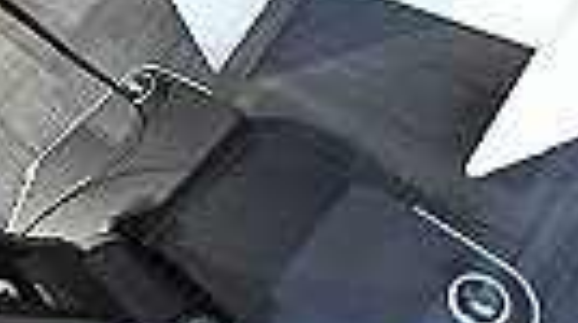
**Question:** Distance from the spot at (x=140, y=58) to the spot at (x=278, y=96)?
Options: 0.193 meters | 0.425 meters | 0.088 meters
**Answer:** 0.425 meters

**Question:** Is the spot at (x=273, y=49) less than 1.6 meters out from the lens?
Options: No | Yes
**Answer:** Yes

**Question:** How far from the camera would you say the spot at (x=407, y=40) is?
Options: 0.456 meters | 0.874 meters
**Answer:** 0.874 meters

